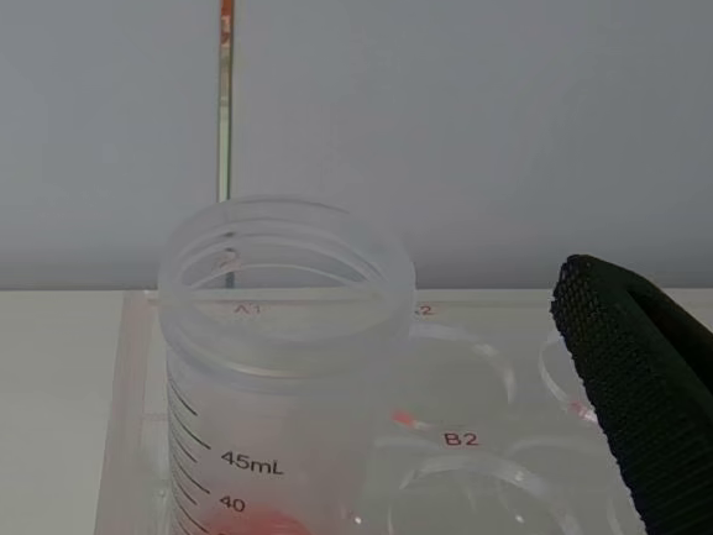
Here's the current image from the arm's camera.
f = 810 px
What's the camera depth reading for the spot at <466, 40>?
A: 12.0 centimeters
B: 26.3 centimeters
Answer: B
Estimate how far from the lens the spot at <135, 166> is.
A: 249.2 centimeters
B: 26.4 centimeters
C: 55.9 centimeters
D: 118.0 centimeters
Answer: B
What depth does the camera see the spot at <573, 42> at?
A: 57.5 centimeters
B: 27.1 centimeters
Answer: B
